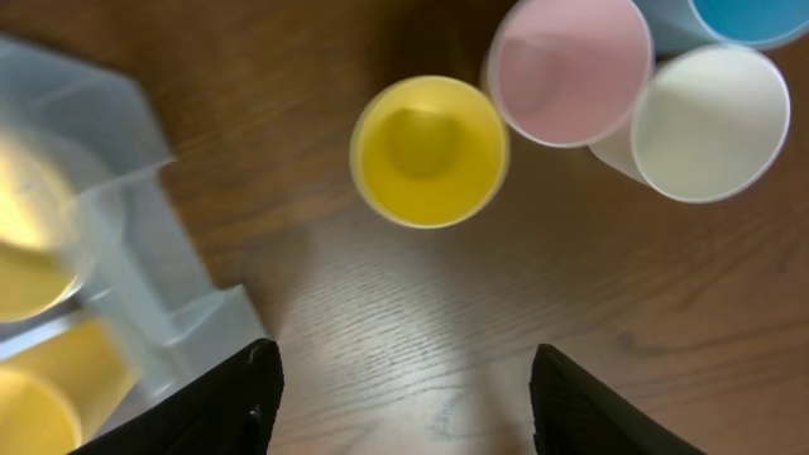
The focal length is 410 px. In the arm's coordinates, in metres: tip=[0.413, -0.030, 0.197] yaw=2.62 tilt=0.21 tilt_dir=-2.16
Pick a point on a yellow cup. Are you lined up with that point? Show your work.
Yellow cup: at (431, 133)
Spot straight below the gripper: (398, 210)
Gap right in the image ≈ 0.023 m
Gap up in the image ≈ 0.055 m
Image right, in the arm's axes = (cos(yaw), sin(yaw)) = (cos(2.62), sin(2.62)) = (-0.867, 0.498)
Image up, in the arm's axes = (-sin(yaw), cos(yaw)) = (-0.498, -0.867)
Move = gap right × image right + gap up × image up = 0.023 × (-0.867, 0.498) + 0.055 × (-0.498, -0.867) = (-0.047, -0.036) m
New position = tip + move = (0.413, -0.030) + (-0.047, -0.036) = (0.366, -0.066) m
Length of the move = √((-0.047)² + (-0.036)²) = 0.059 m
Lined up (within 0.02 m)? 0.059 ≥ 0.02, so no
